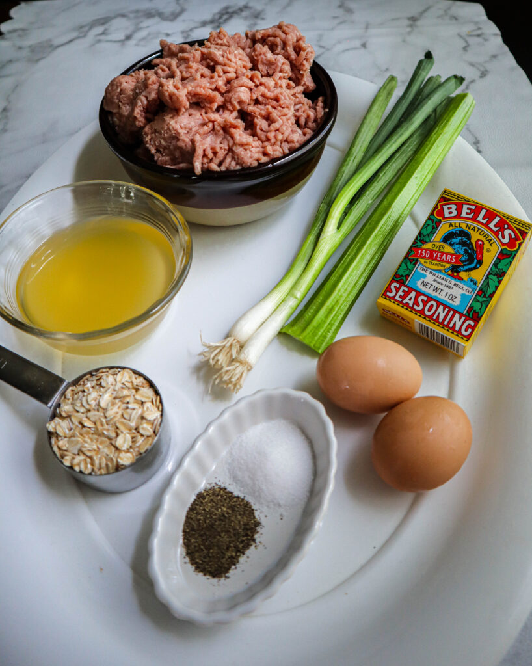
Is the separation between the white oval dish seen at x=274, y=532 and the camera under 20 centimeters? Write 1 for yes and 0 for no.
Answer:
0
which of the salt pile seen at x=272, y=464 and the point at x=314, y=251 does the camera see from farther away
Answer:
The point at x=314, y=251.
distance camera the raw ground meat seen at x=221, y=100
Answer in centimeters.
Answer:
45.0 centimeters.
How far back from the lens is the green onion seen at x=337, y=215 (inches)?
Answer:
19.7 inches.
